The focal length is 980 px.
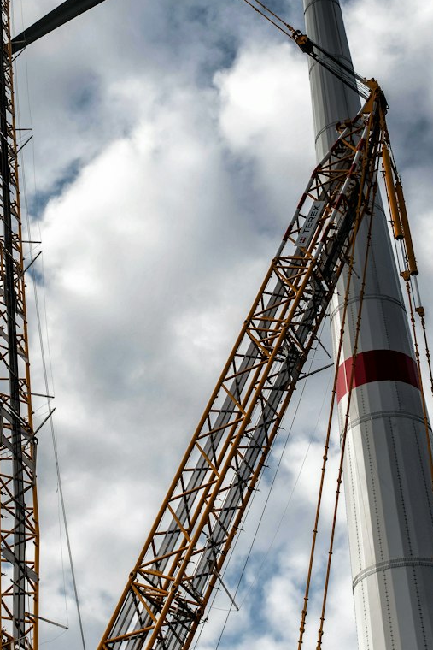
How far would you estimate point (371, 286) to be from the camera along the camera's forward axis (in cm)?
2888

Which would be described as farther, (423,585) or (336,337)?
(336,337)

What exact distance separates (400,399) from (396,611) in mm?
5792

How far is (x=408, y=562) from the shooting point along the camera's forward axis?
24.3 metres

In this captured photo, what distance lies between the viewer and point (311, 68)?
108 ft

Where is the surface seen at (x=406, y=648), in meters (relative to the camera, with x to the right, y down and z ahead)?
(4.46, 7.58, 23.20)

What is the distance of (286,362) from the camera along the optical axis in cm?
2685

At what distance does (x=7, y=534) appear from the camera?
28.4m

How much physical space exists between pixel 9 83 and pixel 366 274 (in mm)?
16547

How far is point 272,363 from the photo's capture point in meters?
26.4

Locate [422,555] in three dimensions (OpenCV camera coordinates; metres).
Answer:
(5.08, 5.69, 24.42)

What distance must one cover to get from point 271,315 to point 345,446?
413 centimetres

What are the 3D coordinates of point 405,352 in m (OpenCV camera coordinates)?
(5.34, 0.78, 27.82)

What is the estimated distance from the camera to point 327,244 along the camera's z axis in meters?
28.0

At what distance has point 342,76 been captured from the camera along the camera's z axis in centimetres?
3242

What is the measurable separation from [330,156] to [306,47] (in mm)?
5312

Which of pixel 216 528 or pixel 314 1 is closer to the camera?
pixel 216 528

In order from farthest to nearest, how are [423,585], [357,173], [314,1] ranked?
1. [314,1]
2. [357,173]
3. [423,585]

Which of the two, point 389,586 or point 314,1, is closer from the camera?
point 389,586

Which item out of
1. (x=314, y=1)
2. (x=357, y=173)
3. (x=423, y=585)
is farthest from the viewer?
(x=314, y=1)

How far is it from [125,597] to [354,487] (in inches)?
263

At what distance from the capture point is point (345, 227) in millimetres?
28211

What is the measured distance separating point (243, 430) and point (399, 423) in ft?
13.8
